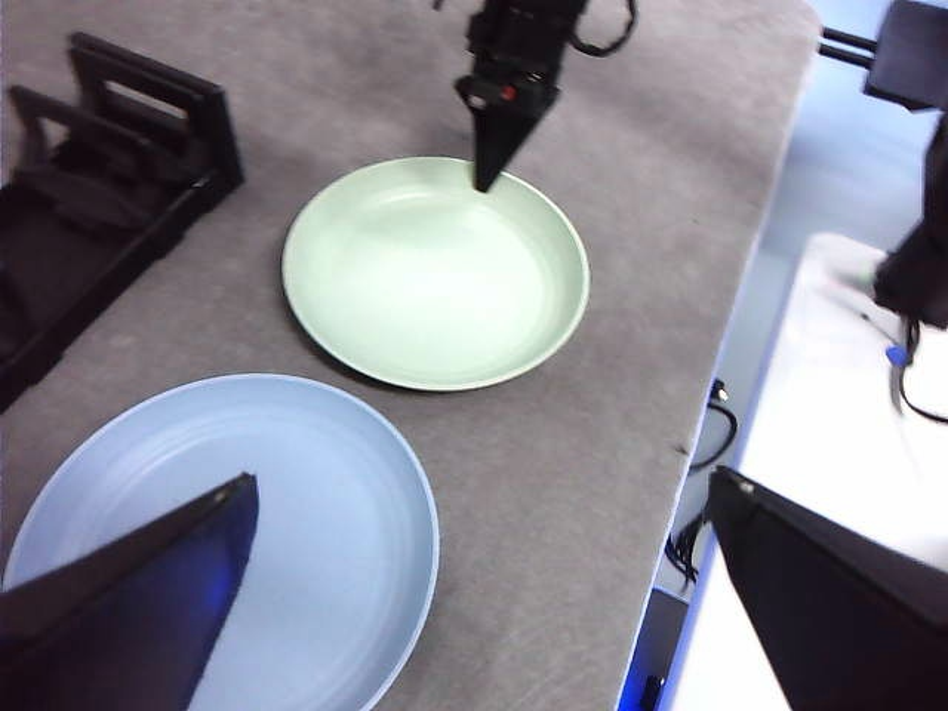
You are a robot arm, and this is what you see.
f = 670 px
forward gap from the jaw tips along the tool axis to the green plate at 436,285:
34 cm.
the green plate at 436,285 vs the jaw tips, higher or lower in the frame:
Higher.
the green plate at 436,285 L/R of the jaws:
Left.
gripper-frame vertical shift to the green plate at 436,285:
4 cm down.
